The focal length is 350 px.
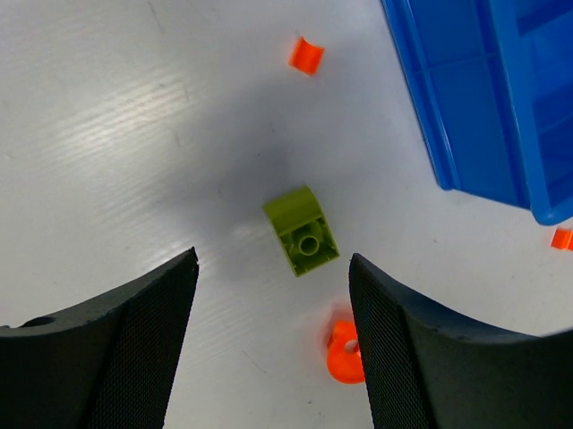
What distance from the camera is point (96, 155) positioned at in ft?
0.655

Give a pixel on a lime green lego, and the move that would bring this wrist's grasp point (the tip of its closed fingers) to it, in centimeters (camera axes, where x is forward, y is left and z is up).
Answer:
(301, 233), offset (6.9, -1.6, 0.7)

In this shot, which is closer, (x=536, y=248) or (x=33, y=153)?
(x=33, y=153)

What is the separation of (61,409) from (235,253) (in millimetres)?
168

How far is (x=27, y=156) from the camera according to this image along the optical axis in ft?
0.630

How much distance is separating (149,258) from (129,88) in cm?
10.2

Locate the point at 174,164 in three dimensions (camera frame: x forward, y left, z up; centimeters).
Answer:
(21.0, 6.7, 3.2)

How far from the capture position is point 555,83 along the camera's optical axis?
0.817ft

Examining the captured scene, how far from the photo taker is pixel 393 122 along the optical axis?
0.234 m

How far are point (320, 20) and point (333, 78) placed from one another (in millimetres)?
34

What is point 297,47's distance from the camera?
20.6 centimetres

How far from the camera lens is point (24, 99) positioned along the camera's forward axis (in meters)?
0.185

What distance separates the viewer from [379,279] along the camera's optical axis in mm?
110

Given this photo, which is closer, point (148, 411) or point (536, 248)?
point (148, 411)

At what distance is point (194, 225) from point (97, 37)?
117 mm

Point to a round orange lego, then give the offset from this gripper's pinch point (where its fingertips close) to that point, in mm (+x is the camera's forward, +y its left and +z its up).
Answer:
(345,350), offset (105, -50, -80)

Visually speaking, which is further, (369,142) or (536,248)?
(536,248)

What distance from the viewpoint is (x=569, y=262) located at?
0.301m

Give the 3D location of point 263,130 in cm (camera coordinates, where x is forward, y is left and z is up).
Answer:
(21.6, 1.3, 5.4)
